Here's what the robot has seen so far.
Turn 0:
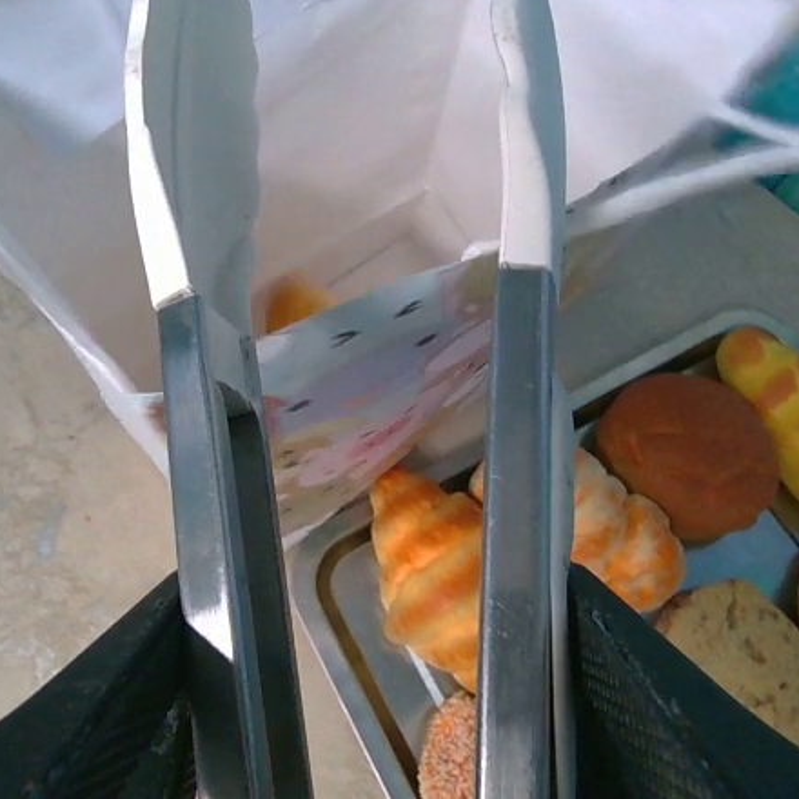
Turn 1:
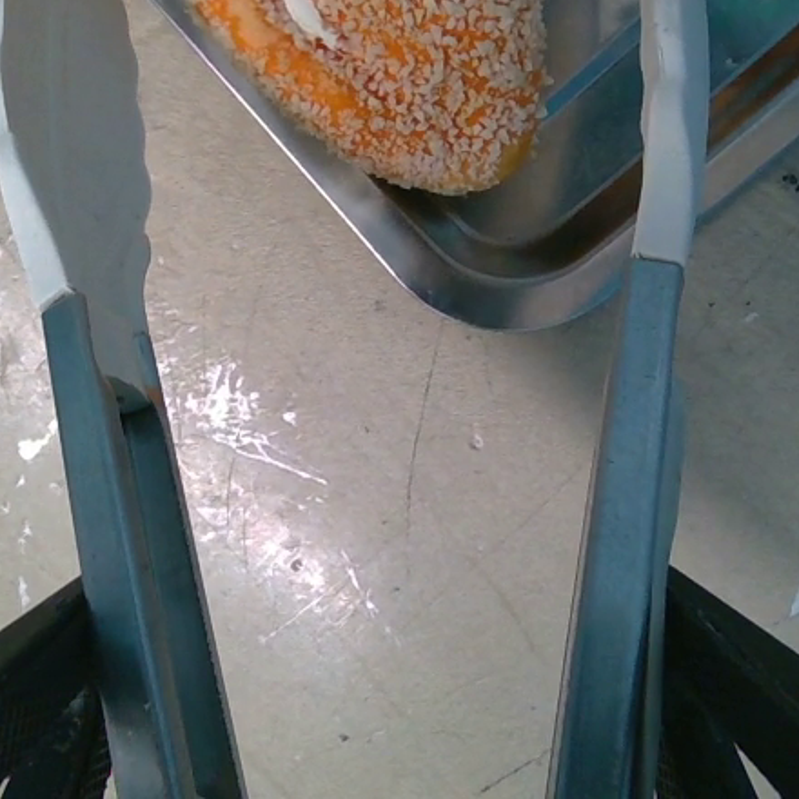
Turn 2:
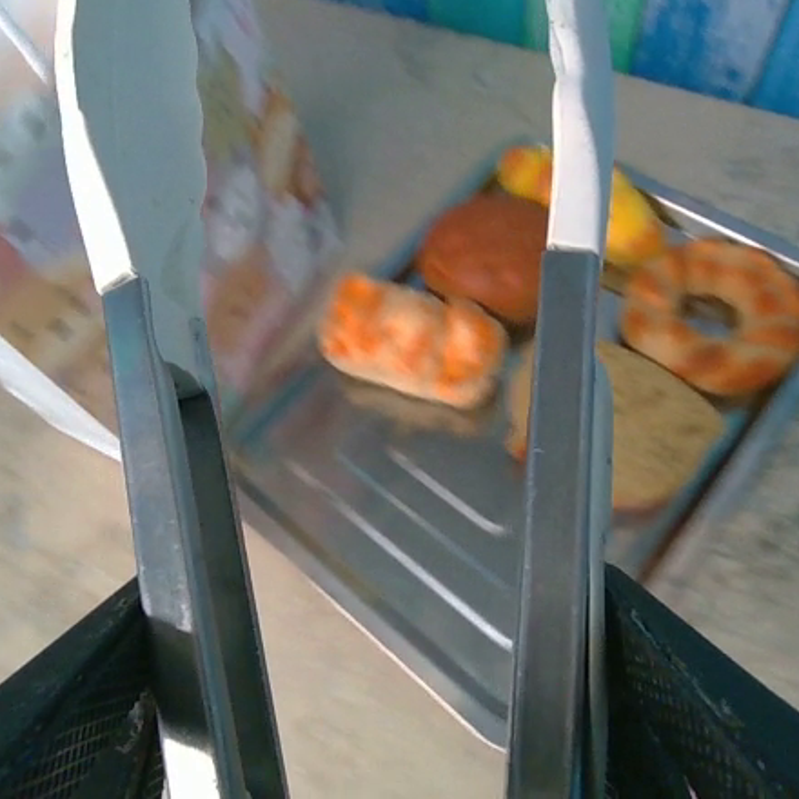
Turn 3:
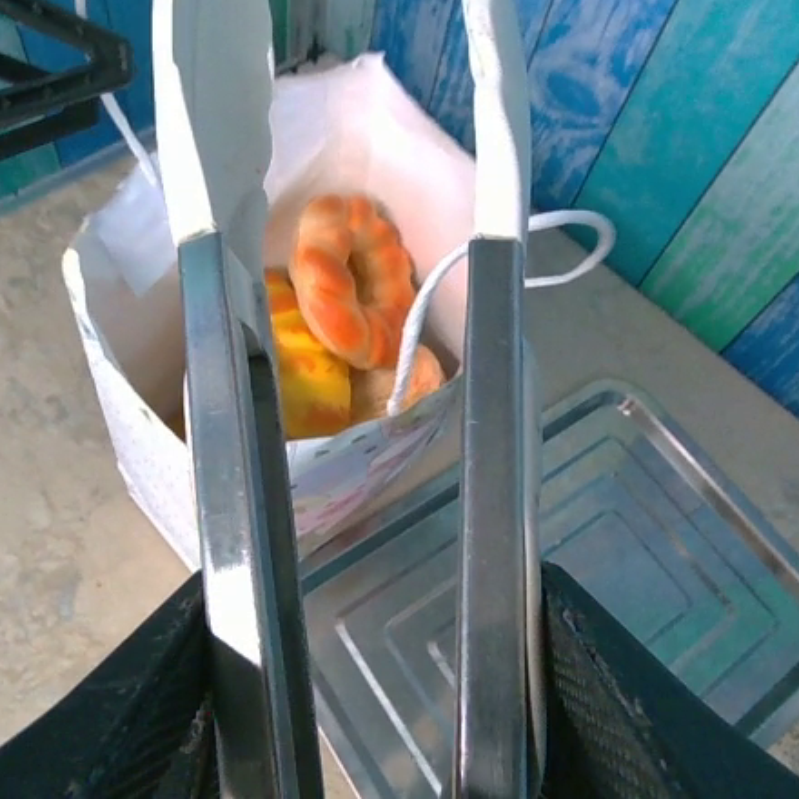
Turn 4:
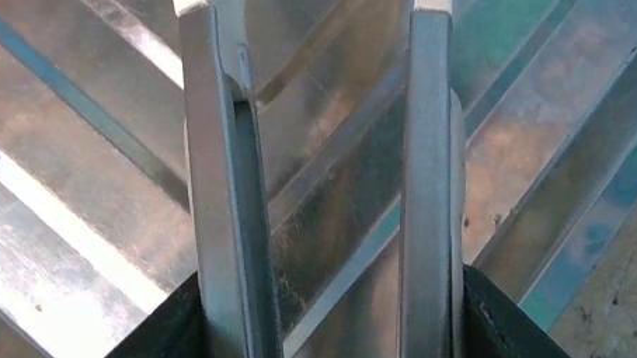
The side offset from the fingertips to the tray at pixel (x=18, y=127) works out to 75 mm left.
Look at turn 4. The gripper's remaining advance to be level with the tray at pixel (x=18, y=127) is 42 mm.
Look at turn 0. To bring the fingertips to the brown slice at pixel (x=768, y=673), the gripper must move 192 mm right, 221 mm down and 166 mm forward.
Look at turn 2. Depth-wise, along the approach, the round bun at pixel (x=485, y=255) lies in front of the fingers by 350 mm.
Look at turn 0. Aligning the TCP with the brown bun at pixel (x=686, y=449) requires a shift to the right.
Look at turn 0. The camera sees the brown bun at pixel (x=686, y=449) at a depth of 370 mm.
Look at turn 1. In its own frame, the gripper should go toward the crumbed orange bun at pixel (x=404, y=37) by 4 mm right and 65 mm up.
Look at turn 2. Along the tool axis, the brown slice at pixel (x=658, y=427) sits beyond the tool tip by 260 mm.
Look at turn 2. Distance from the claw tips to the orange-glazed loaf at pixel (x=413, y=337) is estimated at 325 mm.
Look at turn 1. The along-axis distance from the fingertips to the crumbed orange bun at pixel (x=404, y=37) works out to 70 mm.
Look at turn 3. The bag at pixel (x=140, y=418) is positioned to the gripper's left.
